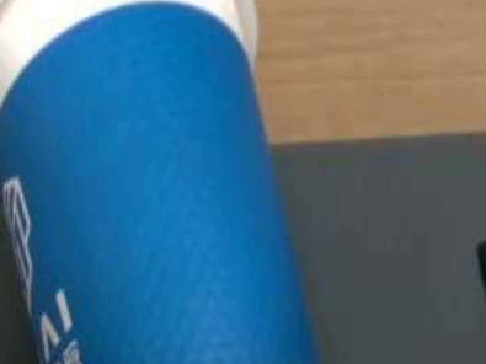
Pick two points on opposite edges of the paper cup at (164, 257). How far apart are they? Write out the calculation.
True span ≈ 6.7 cm
Opposite edges: (23, 285), (287, 234)
Span in pixels = √((287 − 23)² + (285 − 234)²) = 269 px
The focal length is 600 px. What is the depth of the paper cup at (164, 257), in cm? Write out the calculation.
Distance from the camera = focal length × true span ÷ span in pixels = 600 × 6.7 ÷ 269 = 14.9 cm
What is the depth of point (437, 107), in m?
0.258
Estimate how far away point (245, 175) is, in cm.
14.9
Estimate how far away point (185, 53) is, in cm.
15.4
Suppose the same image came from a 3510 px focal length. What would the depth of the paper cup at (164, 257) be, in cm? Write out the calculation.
Distance from the camera = focal length × true span ÷ span in pixels = 3510 × 6.7 ÷ 269 = 87.4 cm
